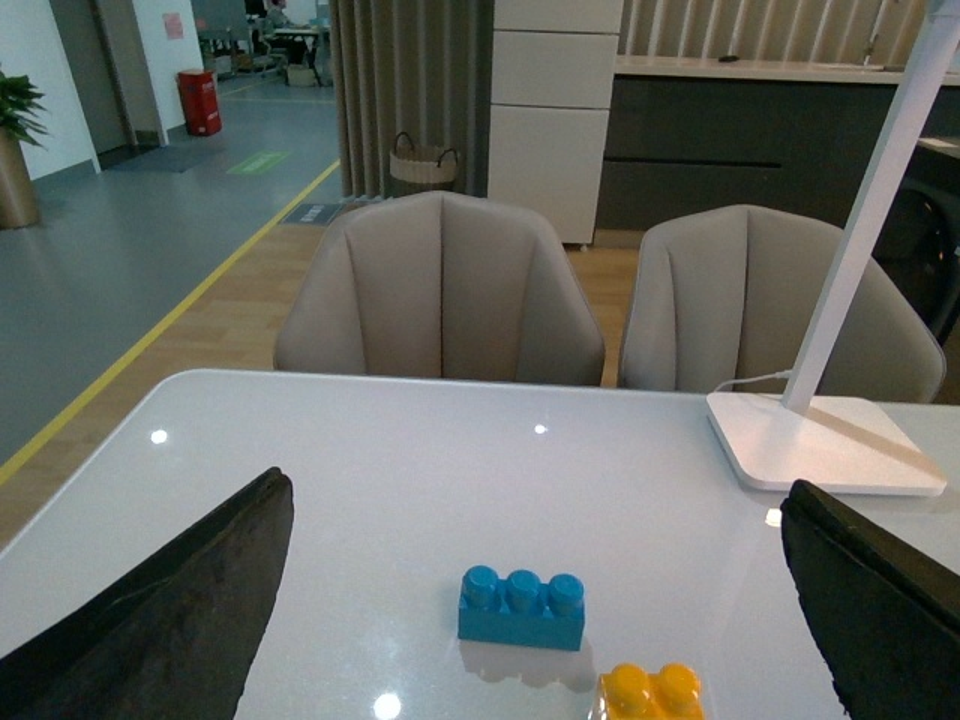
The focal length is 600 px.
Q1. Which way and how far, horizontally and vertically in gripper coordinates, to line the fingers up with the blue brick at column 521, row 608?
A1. 2.3 centimeters right; 30.6 centimeters down.

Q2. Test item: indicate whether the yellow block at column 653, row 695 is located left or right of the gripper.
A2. Right.

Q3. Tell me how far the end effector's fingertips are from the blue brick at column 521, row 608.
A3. Around 37.5 centimeters.

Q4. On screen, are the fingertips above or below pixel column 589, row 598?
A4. Above.

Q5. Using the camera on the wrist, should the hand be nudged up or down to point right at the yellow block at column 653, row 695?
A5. Down.

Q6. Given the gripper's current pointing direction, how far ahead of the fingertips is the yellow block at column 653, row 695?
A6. Around 14.9 centimeters.

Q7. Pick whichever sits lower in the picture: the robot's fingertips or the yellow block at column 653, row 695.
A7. The yellow block at column 653, row 695.

